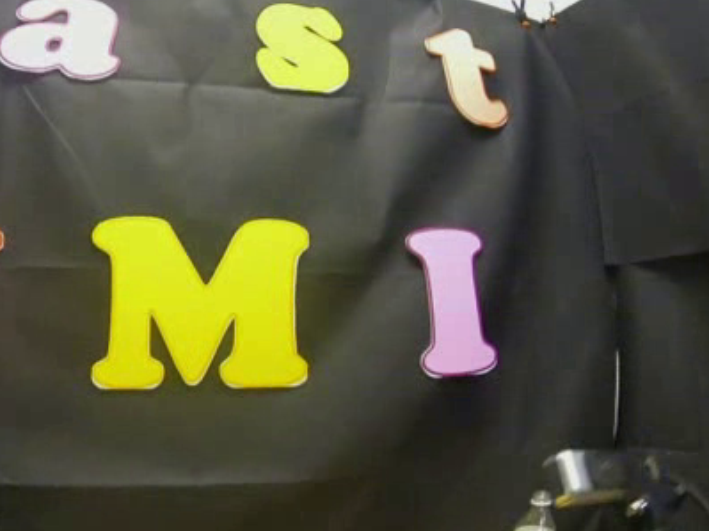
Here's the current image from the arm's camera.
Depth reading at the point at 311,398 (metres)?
Approx. 0.883m.

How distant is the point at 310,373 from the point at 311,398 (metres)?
Approx. 0.045m.

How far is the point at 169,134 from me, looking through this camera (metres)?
Approx. 0.894m.

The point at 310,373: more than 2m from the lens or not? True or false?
False.

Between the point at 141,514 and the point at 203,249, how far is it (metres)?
Approx. 0.481m.

